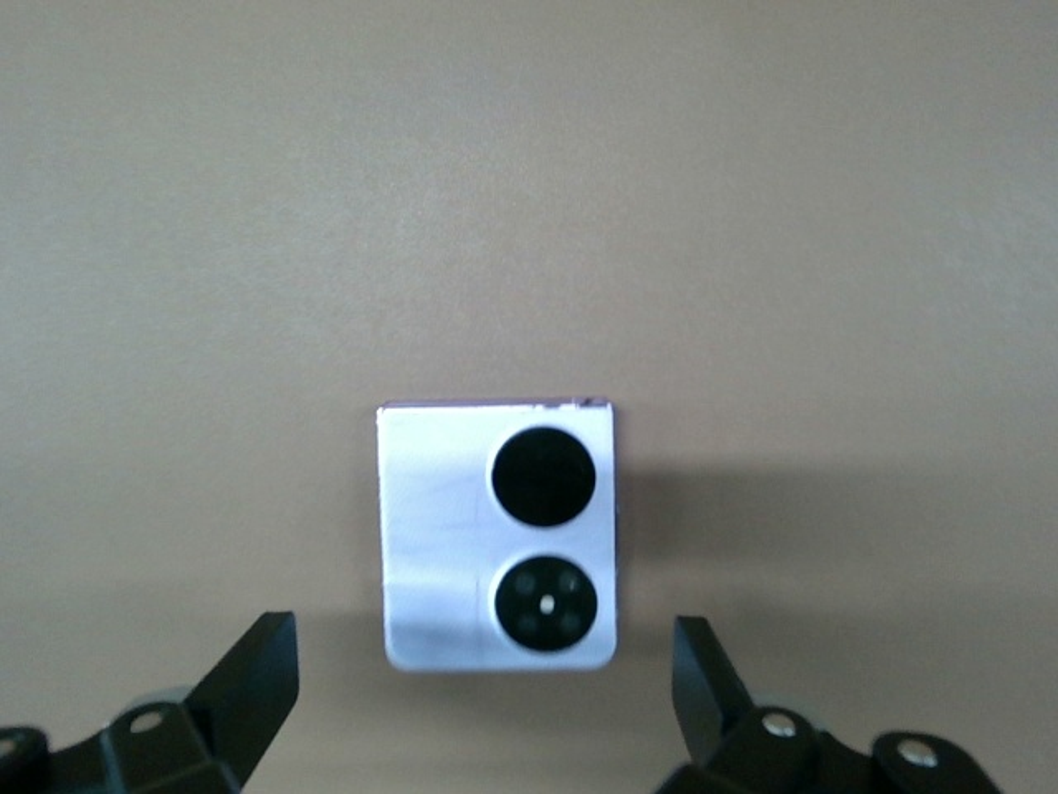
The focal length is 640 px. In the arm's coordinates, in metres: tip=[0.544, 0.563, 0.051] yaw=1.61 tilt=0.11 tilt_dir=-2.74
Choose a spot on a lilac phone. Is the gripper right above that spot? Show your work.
Lilac phone: at (498, 535)
Going straight down, the gripper lands at: (501, 591)
Gap right in the picture ≈ 0.000 m
Gap up in the picture ≈ 0.017 m
Picture right, in the arm's axes = (cos(yaw), sin(yaw)) = (cos(1.61), sin(1.61)) = (-0.039, 0.999)
Picture up, in the arm's axes = (-sin(yaw), cos(yaw)) = (-0.999, -0.039)
Move = gap right * picture right + gap up * picture up = 0.000 * (-0.039, 0.999) + 0.017 * (-0.999, -0.039) = (-0.017, -0.001) m
New position = tip + move = (0.544, 0.563) + (-0.017, -0.001) = (0.527, 0.562) m
Distance to move = sqrt((-0.017)^2 + (-0.001)^2) = 0.017 m
Lined up (within 0.02 m)? 0.017 < 0.02, so yes
